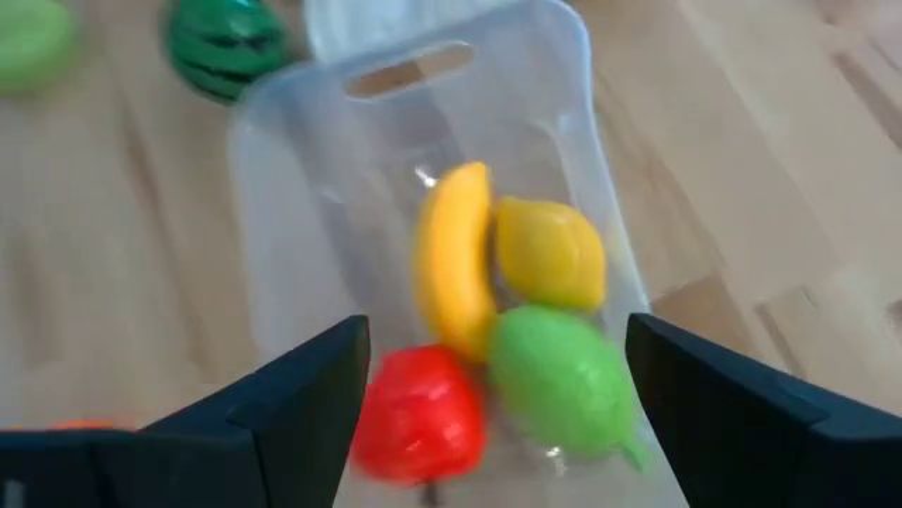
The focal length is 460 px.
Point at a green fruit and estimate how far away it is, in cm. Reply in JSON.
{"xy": [554, 370], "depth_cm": 17.1}
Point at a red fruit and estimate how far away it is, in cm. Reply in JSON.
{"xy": [420, 418], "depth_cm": 17.9}
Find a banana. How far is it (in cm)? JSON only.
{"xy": [454, 260], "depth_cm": 19.3}
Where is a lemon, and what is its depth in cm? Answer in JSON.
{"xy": [548, 253], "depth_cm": 18.5}
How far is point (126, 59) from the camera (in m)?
0.292
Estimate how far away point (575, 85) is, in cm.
23.8
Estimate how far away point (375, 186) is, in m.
0.248
